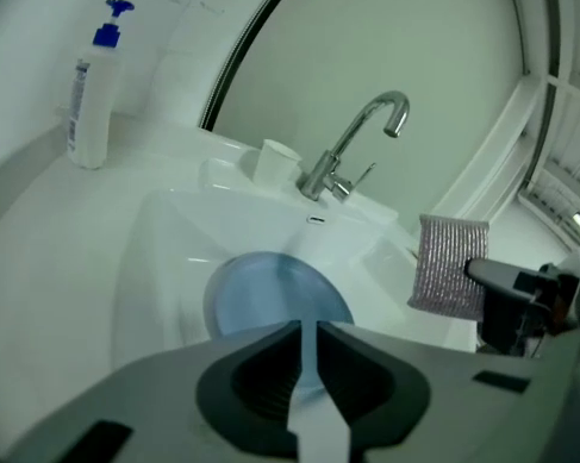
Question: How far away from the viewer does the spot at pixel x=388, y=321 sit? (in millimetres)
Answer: 376

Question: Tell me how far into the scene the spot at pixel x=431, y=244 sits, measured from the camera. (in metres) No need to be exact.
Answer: 0.17

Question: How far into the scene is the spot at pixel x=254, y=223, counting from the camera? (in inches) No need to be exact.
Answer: 12

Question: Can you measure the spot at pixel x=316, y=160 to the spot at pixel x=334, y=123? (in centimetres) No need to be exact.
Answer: 13

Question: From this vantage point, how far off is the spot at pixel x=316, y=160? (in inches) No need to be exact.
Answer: 22

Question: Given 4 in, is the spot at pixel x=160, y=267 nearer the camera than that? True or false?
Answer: false

